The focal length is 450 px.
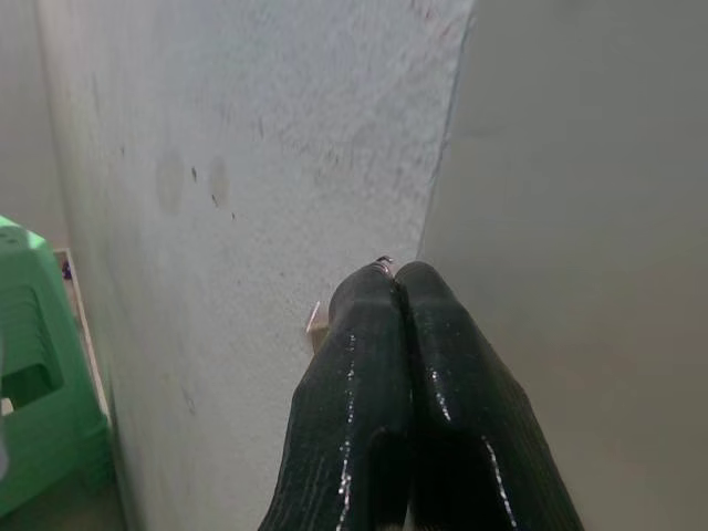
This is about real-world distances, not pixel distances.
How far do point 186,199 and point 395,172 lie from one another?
0.184m

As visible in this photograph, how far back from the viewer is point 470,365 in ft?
0.215

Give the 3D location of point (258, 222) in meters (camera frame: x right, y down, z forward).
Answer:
(-0.038, -0.015, 0.180)

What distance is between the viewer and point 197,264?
259mm

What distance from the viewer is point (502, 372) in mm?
69

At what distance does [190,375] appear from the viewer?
304 mm

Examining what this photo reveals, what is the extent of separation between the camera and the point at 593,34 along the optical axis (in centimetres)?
6.7

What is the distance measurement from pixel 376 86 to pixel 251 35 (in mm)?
76

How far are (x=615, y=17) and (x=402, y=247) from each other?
0.199ft

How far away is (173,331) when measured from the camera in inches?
13.09

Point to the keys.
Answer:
[381, 262]

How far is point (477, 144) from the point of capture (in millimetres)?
88

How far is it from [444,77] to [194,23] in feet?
0.527

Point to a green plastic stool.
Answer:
[33,376]

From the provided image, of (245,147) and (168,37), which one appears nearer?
(245,147)

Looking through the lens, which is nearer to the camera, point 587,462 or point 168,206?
point 587,462

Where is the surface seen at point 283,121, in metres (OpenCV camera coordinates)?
(-0.024, -0.047, 0.150)

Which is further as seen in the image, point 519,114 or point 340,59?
point 340,59

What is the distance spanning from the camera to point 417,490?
0.208ft
